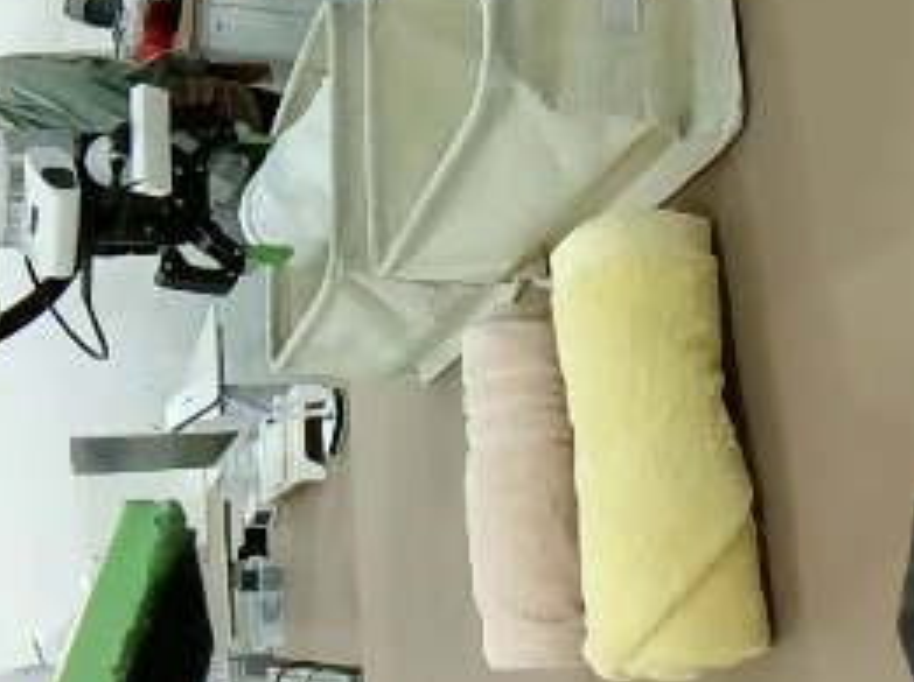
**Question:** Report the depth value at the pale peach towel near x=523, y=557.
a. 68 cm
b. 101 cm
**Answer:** a

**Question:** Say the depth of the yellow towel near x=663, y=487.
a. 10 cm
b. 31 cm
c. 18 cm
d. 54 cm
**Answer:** d

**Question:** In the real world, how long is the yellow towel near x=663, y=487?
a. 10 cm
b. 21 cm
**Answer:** b

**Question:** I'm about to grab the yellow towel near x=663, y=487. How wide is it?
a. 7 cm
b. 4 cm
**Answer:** a

